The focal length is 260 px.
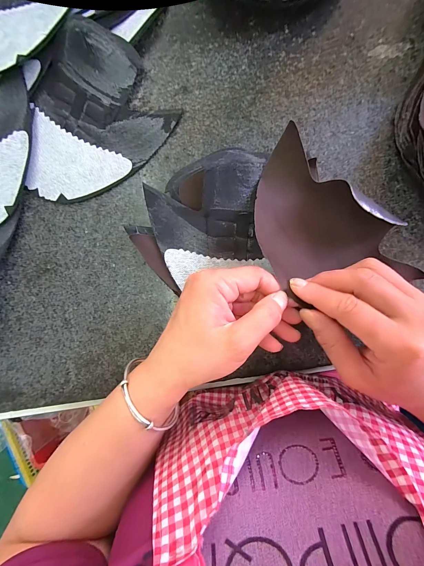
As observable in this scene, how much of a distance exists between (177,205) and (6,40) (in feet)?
0.764

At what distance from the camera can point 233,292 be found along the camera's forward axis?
0.658 feet

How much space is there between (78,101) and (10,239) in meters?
0.163

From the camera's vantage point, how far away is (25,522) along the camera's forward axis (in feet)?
0.709

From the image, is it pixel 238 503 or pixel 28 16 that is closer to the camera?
pixel 238 503

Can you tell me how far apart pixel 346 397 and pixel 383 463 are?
0.222 ft

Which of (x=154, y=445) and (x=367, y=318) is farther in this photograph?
(x=154, y=445)

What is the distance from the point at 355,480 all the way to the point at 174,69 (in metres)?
0.387

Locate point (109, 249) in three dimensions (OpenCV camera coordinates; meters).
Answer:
(-0.113, -0.037, 0.286)

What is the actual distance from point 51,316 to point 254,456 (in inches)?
10.03

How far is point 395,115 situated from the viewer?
25.6 centimetres

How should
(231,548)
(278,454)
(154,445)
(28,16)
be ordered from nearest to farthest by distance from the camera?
(231,548) < (278,454) < (154,445) < (28,16)

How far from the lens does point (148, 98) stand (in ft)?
0.888

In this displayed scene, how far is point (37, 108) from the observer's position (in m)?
0.271

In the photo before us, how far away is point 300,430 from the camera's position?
0.210 meters

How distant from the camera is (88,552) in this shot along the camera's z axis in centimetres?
20.9

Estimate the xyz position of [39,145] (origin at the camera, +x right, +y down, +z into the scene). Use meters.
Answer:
(-0.182, -0.144, 0.274)

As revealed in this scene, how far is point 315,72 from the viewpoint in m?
0.260

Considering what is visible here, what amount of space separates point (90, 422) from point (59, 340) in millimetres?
115

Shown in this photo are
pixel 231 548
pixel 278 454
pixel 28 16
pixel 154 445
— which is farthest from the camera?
pixel 28 16

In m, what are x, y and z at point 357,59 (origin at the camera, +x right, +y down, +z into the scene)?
(0.144, -0.220, 0.256)

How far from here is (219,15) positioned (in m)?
0.259

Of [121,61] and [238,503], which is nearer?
[238,503]
